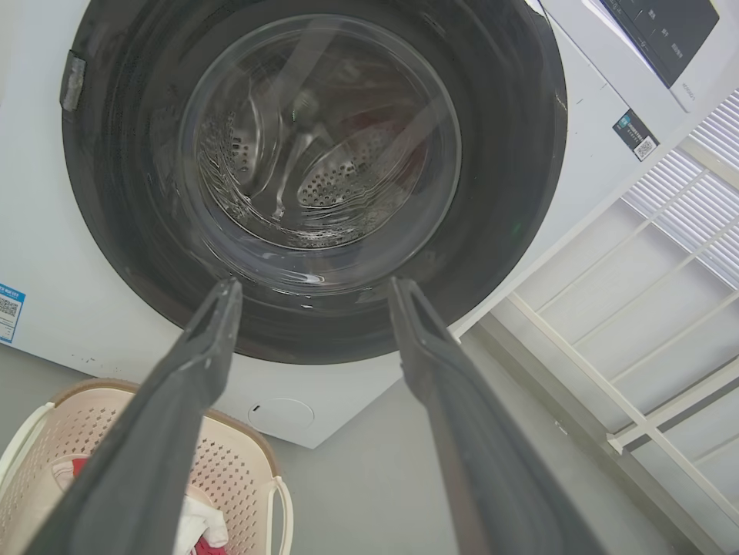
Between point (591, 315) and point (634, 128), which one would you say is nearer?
point (634, 128)

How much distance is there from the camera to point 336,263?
526mm

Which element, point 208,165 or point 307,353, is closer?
point 208,165

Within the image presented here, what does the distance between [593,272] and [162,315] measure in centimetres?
183.1

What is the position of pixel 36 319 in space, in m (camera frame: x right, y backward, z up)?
(-0.452, -0.456, -0.058)

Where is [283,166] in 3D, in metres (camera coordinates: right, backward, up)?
(-0.105, -0.447, 0.134)

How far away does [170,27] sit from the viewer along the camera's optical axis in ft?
0.963

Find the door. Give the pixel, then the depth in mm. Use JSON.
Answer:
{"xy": [318, 154], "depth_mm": 445}

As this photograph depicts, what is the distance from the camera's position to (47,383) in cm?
50.4

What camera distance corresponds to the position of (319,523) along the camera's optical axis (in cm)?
66.4

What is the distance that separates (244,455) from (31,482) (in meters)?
0.259

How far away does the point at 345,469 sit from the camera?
2.579ft

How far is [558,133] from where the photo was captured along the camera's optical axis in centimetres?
37.8

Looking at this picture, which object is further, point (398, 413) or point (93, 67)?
point (398, 413)

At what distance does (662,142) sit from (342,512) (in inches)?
29.70

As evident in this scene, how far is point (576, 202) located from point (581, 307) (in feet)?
5.119

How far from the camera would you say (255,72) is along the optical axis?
36.7 cm

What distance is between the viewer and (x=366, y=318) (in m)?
0.500

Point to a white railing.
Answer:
[680,270]
